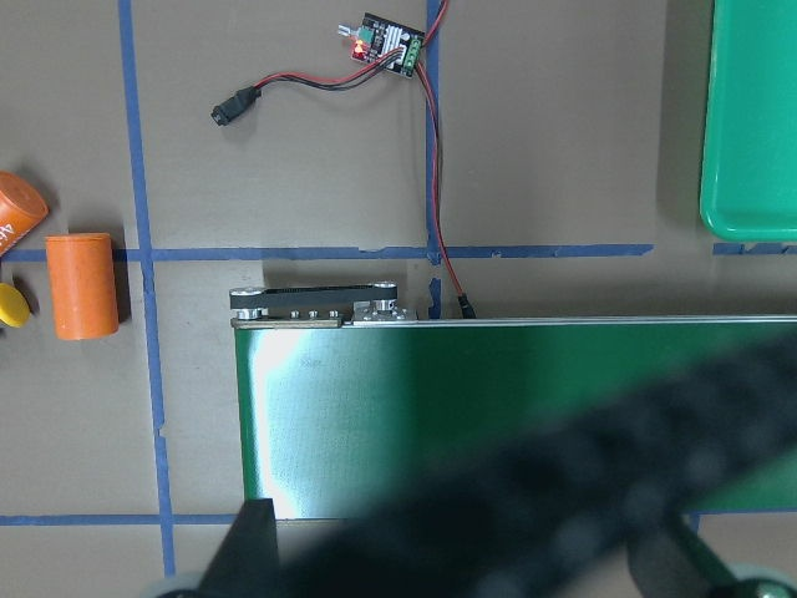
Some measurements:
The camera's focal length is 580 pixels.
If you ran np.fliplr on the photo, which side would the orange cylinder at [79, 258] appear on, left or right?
right

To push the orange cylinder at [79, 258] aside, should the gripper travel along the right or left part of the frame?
left

